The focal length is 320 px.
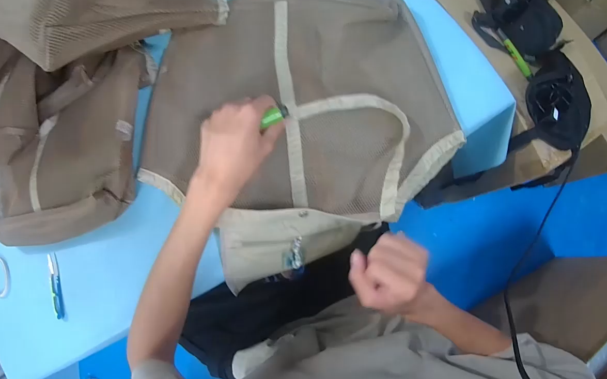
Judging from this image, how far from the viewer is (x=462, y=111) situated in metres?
0.467

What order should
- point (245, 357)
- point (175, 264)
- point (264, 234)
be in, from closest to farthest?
point (175, 264)
point (264, 234)
point (245, 357)

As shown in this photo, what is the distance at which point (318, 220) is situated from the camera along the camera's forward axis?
432 millimetres

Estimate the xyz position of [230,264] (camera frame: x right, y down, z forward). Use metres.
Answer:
(-0.104, 0.106, 0.433)

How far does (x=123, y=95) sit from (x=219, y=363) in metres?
0.523

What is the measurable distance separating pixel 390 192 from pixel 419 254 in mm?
89

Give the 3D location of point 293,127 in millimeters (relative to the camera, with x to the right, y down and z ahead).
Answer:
(-13, -89, 452)

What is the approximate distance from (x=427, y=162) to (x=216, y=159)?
29.5cm

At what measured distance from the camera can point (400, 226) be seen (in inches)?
47.45

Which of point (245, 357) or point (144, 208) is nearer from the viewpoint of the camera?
point (144, 208)

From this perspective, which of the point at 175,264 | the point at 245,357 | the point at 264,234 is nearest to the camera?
the point at 175,264

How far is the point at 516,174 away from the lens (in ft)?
1.869

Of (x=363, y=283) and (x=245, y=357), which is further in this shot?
(x=245, y=357)

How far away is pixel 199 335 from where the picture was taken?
0.563 m

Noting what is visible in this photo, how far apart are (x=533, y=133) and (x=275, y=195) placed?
20.14 inches

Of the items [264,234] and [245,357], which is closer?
[264,234]

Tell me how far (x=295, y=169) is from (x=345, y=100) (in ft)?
0.398

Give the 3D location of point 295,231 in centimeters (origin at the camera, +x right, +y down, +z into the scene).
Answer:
(-1.0, 5.7, 42.7)

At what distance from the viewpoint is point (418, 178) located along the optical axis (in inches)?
17.53

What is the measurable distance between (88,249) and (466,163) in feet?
2.701

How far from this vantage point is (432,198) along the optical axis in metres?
1.020

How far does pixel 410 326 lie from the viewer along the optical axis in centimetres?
52.3

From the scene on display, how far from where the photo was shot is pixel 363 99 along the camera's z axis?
44.4 centimetres
